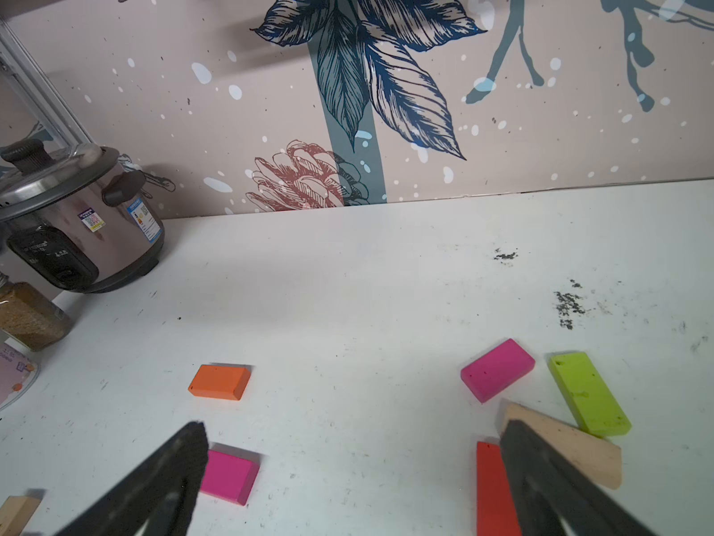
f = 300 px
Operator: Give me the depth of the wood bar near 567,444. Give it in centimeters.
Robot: approx. 22.4 cm
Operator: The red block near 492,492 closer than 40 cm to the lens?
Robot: yes
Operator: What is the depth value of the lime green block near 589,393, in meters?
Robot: approx. 0.245 m
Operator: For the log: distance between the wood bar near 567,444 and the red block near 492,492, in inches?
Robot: approx. 2.6 in
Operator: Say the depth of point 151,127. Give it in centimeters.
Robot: approx. 59.4 cm
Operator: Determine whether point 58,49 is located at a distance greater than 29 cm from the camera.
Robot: yes
